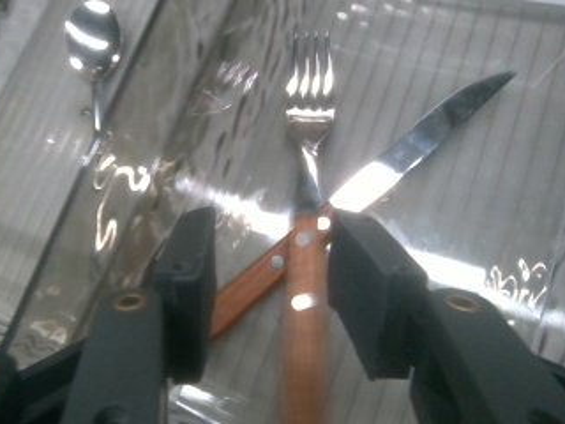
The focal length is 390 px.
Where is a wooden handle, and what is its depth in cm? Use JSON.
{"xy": [304, 306], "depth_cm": 16.3}
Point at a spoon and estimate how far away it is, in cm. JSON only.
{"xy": [90, 25], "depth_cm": 23.0}
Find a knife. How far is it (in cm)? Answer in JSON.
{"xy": [380, 174], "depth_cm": 19.1}
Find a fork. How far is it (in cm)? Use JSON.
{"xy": [309, 89], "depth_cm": 20.1}
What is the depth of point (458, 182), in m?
0.186
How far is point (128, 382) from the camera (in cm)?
5.2
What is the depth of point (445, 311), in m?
0.064
